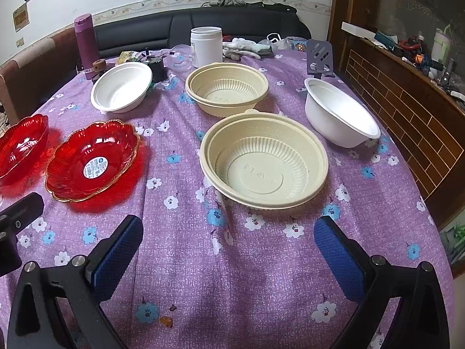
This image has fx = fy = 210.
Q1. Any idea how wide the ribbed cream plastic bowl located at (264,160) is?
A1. 5.5 inches

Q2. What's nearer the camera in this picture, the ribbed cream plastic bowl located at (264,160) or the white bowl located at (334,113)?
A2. the white bowl

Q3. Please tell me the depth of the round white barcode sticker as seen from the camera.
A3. 10.1 inches

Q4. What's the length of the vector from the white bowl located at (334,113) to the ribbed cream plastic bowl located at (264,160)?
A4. 4.5 inches

